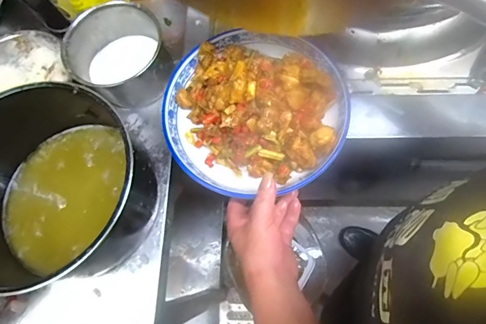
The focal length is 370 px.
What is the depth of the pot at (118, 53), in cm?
54.7
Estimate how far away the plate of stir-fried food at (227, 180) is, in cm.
50.2
